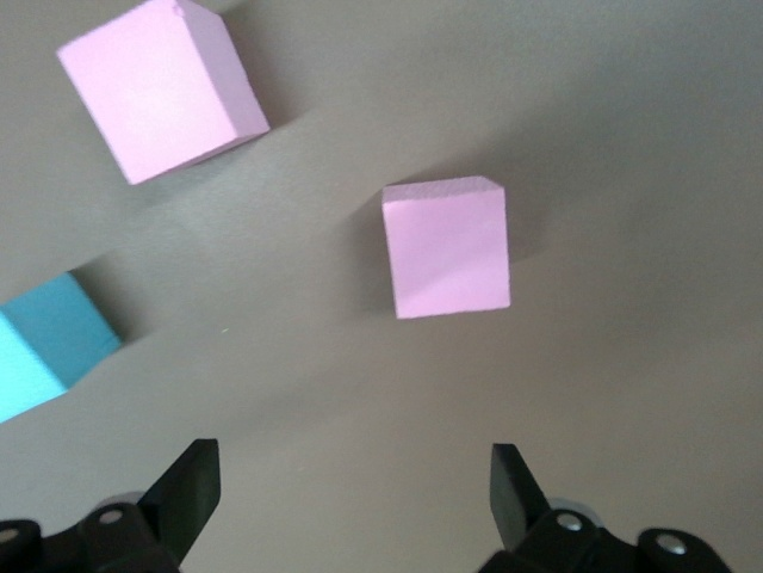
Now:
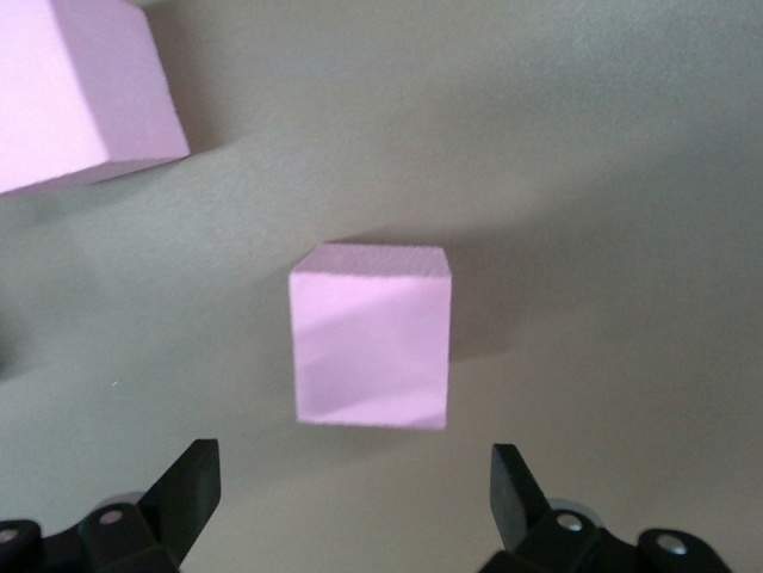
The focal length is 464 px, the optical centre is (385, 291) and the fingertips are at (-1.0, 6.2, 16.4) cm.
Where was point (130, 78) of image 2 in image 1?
[229, 72]
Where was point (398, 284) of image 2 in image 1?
[466, 199]
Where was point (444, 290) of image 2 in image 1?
[499, 199]
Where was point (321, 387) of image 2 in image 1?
[414, 287]
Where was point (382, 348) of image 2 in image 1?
[458, 250]
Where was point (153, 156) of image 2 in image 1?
[252, 132]
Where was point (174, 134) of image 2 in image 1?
[258, 113]
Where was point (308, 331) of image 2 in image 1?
[400, 246]
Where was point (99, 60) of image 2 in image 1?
[213, 61]
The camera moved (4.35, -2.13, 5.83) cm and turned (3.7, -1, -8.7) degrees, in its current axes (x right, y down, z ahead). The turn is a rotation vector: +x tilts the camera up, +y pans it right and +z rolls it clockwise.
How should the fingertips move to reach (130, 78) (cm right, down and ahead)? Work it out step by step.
In image 1: (229, 72)
Lens distortion: small
With the camera's turn undone = (229, 72) rotated by (-3.7, 1, 8.7) degrees = (274, 89)
Parallax in x = 274 - 130 = 144 px
Pixels from centre = 274 - 385 = -111 px
Depth = (focal length * move right - pixels from centre * move ahead) / parallax = (464 * 4.35 - (-111) * 5.83) / 144 = (2018.4 - (-647.13)) / 144 = 2665.53 / 144 = 18.5 cm
Right of the camera: about -10.3 cm
Down from the camera: about -8.6 cm
Offset = (right, down, depth) - fingertips = (-10.3, -8.6, 18.5) - (-1.0, 6.2, 16.4) = (-9.3, -14.8, 2.1) cm
If I closed now, would that point be between the fingertips? no
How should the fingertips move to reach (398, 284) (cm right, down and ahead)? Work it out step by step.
In image 1: (466, 199)
Lens distortion: small
With the camera's turn undone = (466, 199) rotated by (-3.7, 1, 8.7) degrees = (484, 243)
Parallax in x = 484 - 398 = 86 px
Pixels from centre = 484 - 385 = 99 px
Depth = (focal length * move right - pixels from centre * move ahead) / parallax = (464 * 4.35 - 99 * 5.83) / 86 = (2018.4 - 577.17) / 86 = 1441.23 / 86 = 16.8 cm
Right of the camera = (x - centre x) * depth / focal length = (398 - 385) * 16.8 / 464 = 0.5 cm
Down from the camera = (y - centre y) * depth / focal length = (284 - 291) * 16.8 / 464 = -0.3 cm
Offset = (right, down, depth) - fingertips = (0.5, -0.3, 16.8) - (-1.0, 6.2, 16.4) = (1.5, -6.5, 0.4) cm
If I closed now, would that point be between the fingertips? no
